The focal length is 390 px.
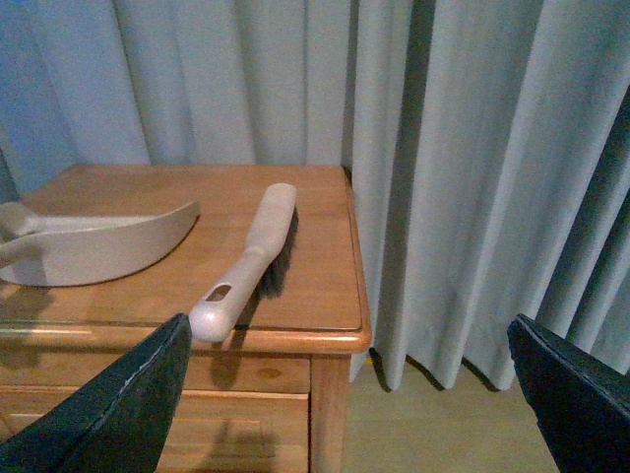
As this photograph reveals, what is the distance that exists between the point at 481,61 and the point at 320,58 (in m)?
0.247

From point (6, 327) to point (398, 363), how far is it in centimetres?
72.1

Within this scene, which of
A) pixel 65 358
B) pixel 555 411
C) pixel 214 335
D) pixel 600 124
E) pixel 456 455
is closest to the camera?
pixel 555 411

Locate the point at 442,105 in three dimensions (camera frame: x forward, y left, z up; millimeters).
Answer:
(584, -190, 202)

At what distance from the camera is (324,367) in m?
0.384

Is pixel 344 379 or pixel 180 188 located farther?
pixel 180 188

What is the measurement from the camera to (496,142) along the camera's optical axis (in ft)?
2.065

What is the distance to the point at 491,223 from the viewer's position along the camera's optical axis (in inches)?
26.67

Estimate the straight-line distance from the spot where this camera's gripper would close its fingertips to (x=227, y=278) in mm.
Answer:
188

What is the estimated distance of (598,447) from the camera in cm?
7.3

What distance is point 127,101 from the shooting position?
0.645 meters

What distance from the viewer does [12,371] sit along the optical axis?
0.395m

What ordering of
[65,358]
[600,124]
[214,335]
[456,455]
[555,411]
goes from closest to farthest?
1. [555,411]
2. [214,335]
3. [65,358]
4. [600,124]
5. [456,455]

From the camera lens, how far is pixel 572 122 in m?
0.617

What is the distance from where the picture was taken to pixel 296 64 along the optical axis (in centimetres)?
61.4

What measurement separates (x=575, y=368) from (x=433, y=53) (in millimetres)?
554

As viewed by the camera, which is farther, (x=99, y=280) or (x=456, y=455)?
(x=456, y=455)

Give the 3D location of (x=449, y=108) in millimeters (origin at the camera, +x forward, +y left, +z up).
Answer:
(612, -210, 207)

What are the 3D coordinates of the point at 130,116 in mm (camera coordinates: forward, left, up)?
(661, 314, 211)

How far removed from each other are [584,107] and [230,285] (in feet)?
2.032

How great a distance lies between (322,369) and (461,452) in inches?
22.28

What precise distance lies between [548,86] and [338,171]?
346mm

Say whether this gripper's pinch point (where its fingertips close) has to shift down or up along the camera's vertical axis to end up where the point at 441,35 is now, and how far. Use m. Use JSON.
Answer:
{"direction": "up", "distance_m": 0.302}

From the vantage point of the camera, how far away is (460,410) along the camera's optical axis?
2.837 feet

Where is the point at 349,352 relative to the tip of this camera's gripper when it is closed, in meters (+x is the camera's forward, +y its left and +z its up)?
(0.261, -0.024, -0.080)

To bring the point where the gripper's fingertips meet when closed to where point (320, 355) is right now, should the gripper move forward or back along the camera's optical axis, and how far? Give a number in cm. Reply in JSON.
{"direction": "forward", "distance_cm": 27.4}

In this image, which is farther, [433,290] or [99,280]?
[433,290]
